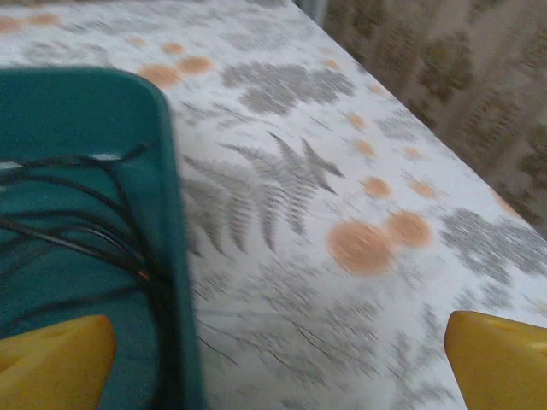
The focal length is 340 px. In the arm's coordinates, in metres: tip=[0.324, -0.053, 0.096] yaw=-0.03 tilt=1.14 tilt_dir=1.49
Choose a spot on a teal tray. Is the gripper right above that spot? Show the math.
Teal tray: pixel (57, 111)
Spot straight below the gripper: (262, 393)
Gap right in the image ≈ -0.125 m
Gap up in the image ≈ 0.135 m
Image right, in the arm's axes = (cos(yaw), sin(yaw)) = (cos(-0.03), sin(-0.03)) = (1.000, -0.030)
Image up, in the arm's axes = (-sin(yaw), cos(yaw)) = (0.030, 1.000)
Move = gap right × image right + gap up × image up = -0.125 × (1.000, -0.030) + 0.135 × (0.030, 1.000) = (-0.121, 0.139) m
Goal = tip + move = (0.324, -0.053) + (-0.121, 0.139) = (0.203, 0.086) m
Distance to move = √((-0.121)² + 0.139²) = 0.184 m
Lined up (within 0.02 m)? 0.184 ≥ 0.02, so no
